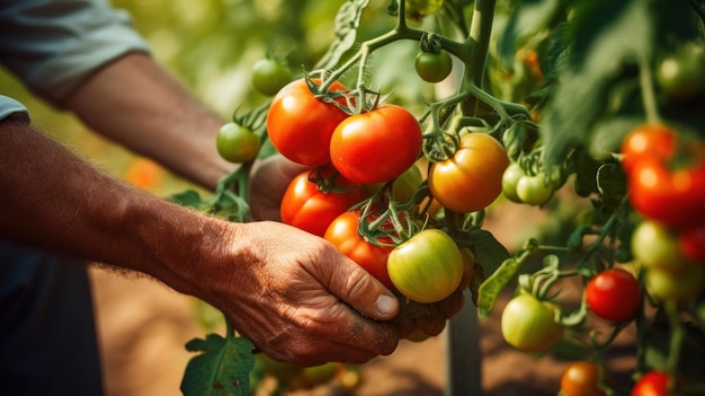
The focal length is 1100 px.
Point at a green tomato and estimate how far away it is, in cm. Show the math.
Position in the image: (426, 266)
Endpoints: (391, 279), (460, 254)
Size in pixels = √((460 − 391)² + (279 − 254)²) = 73 px
True size ≈ 5.5 cm
Distance = focal length × true size / size in pixels = 1100 × 5.5 / 73 = 82.9 cm
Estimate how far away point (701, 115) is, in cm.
62.4
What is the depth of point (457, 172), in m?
0.83
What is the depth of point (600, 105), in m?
0.64
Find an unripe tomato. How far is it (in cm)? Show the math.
Position in the image: (470, 174)
Endpoints: (440, 203), (500, 143)
Size in pixels = √((500 − 440)² + (203 − 143)²) = 85 px
True size ≈ 6.4 cm
Distance = focal length × true size / size in pixels = 1100 × 6.4 / 85 = 82.8 cm
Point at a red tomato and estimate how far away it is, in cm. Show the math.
Position in the image: (376, 144)
Endpoints: (331, 160), (420, 128)
Size in pixels = √((420 − 331)² + (160 − 128)²) = 95 px
True size ≈ 7.2 cm
Distance = focal length × true size / size in pixels = 1100 × 7.2 / 95 = 83.4 cm
